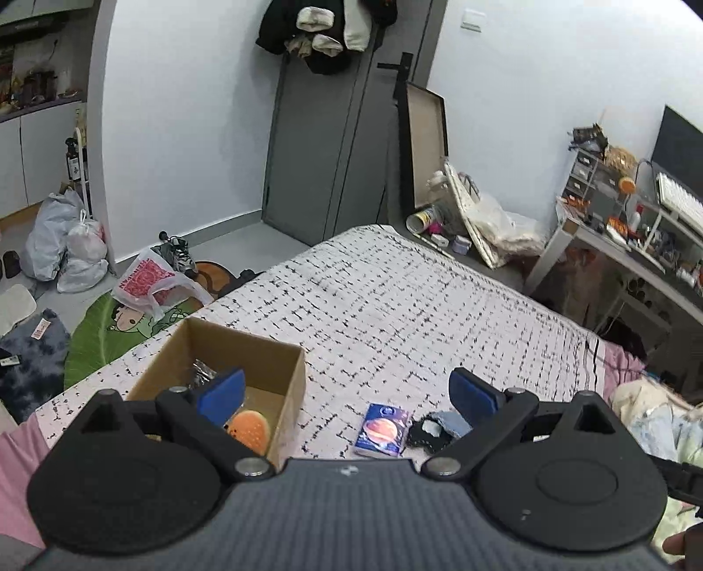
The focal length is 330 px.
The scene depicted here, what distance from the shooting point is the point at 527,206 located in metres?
1.07

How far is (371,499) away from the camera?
0.05 m

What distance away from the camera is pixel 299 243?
1.74 metres

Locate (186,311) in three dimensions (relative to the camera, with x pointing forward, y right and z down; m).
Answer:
(1.109, -0.598, 0.068)

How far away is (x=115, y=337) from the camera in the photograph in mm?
936

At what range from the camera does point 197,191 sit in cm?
138.5

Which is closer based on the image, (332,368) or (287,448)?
(287,448)

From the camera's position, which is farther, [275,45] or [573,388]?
[275,45]

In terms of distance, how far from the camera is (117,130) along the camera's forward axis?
2.940ft

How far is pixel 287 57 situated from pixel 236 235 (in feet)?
3.27

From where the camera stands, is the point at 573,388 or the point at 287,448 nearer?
the point at 287,448

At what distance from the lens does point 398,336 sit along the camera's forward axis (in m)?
0.53

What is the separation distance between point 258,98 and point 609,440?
174.8 centimetres

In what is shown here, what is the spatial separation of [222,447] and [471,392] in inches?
3.64

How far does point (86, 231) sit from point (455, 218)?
140.4 centimetres

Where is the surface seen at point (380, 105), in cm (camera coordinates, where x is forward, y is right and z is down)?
(122.8, 13.7, -80.1)

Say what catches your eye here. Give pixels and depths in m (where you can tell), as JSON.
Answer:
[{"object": "box", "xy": [281, 365], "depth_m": 0.378}, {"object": "dark crinkly bag", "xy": [203, 372]}, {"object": "burger toy", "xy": [249, 431], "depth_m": 0.319}, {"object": "bed", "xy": [418, 308], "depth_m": 0.625}]

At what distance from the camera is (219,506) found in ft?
0.15
